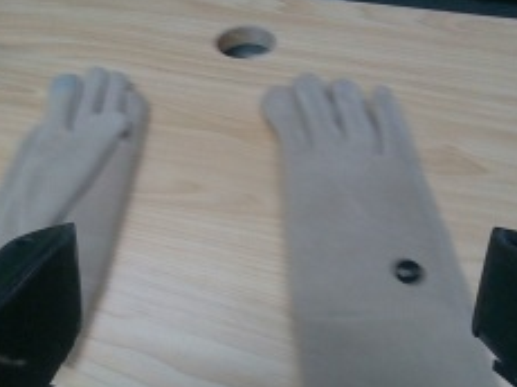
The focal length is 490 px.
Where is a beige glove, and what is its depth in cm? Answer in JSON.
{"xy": [392, 358], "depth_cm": 21.5}
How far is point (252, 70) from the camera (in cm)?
38.0
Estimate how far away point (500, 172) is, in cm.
29.7
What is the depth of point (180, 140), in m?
0.33
